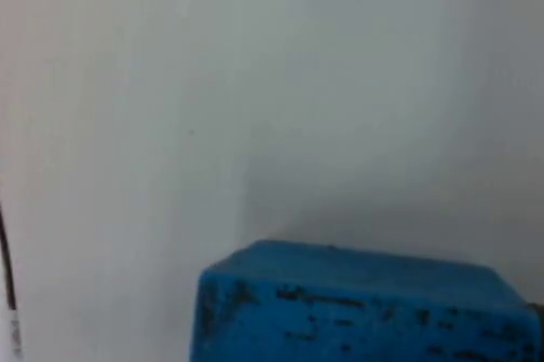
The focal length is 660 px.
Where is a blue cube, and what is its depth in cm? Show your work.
Position in the image: (362, 333)
Opposite edges: (193, 327), (540, 327)
Apparent size = 540 - 193 = 347 px
Physical size: about 5.0 cm
Distance from the camera = focal length * physical size / apparent size = 660 * 5.0 / 347 = 9.5 cm
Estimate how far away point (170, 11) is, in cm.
15.0
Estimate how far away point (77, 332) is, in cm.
15.4
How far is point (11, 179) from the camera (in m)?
0.16
